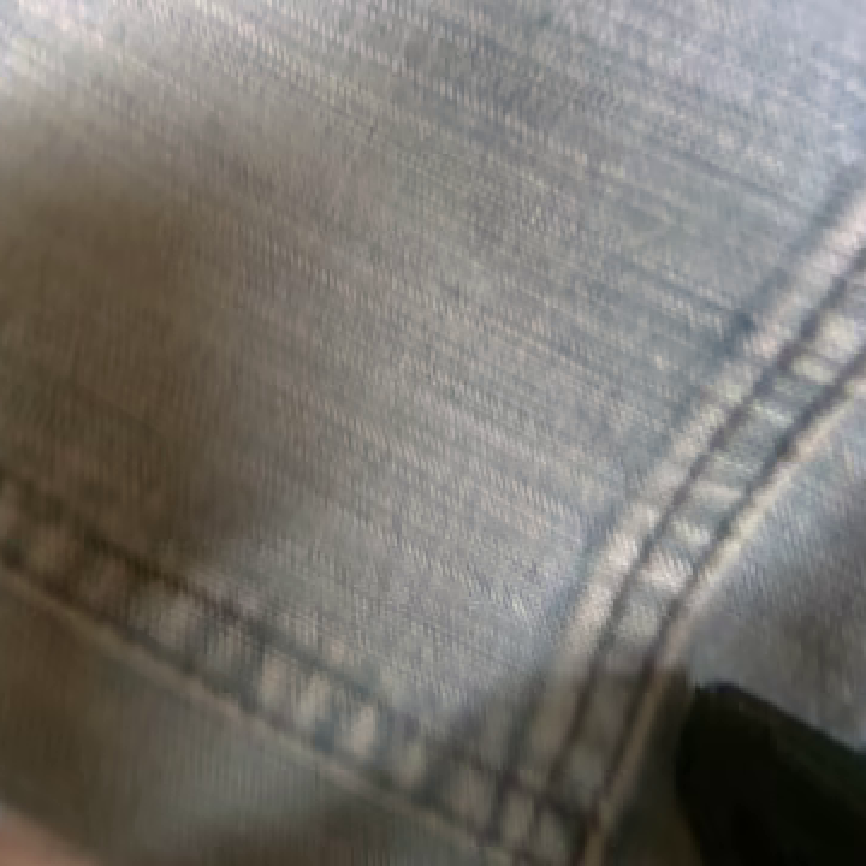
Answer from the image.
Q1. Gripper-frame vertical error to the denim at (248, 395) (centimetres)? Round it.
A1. The gripper should go 4 cm up.

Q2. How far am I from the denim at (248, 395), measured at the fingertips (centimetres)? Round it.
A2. Estimated at 4 cm.

